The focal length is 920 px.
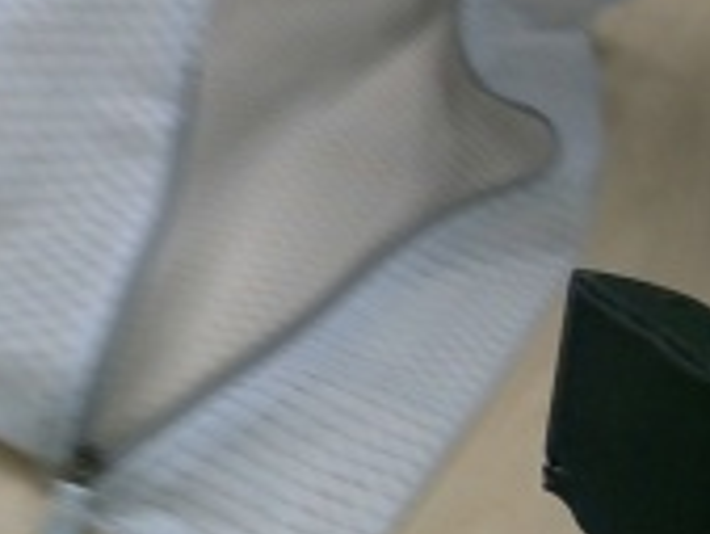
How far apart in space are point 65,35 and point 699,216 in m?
0.267

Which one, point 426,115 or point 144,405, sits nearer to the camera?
point 144,405

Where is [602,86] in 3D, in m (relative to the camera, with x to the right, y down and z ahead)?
(0.109, -0.082, 0.446)

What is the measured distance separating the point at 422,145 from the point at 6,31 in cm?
17.0

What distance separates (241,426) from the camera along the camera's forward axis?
0.270 meters

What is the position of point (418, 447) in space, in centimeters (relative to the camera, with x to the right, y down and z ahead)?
(1.8, 5.5, 29.0)

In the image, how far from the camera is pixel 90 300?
0.860 feet

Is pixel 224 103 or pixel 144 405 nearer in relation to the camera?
pixel 144 405

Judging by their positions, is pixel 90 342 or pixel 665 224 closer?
pixel 90 342

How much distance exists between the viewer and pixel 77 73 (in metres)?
0.271

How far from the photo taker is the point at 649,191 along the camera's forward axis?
40.6cm

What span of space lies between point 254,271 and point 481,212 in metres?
0.101

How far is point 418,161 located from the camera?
0.366 metres

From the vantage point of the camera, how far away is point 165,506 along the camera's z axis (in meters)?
0.245

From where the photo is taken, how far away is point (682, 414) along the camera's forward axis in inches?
3.39

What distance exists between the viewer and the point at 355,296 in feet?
1.042

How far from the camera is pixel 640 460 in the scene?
0.299ft

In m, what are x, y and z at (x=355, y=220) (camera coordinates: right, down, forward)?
(-0.001, -0.017, 0.337)

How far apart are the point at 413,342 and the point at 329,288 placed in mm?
33

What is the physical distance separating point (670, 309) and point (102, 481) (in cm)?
18.6

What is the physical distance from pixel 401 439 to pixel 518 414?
44mm
